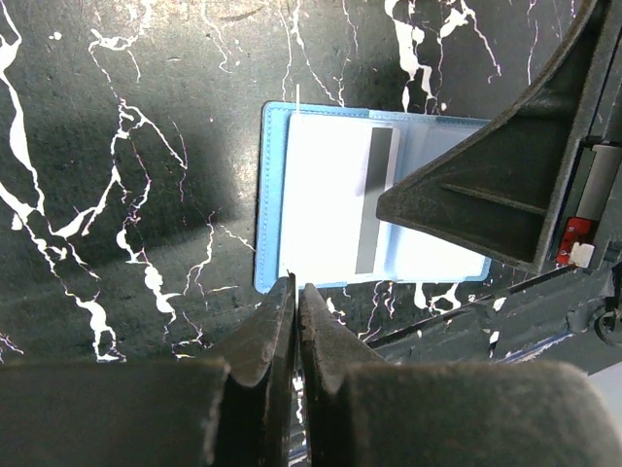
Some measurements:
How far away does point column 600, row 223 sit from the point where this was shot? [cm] 15.1 centimeters
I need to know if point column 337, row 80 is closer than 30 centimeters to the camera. yes
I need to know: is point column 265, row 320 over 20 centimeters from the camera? no
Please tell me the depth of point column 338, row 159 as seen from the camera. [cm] 22.8 centimeters
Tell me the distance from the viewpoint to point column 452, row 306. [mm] 307 millimeters
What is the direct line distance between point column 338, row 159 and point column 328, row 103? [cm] 2.9 centimeters
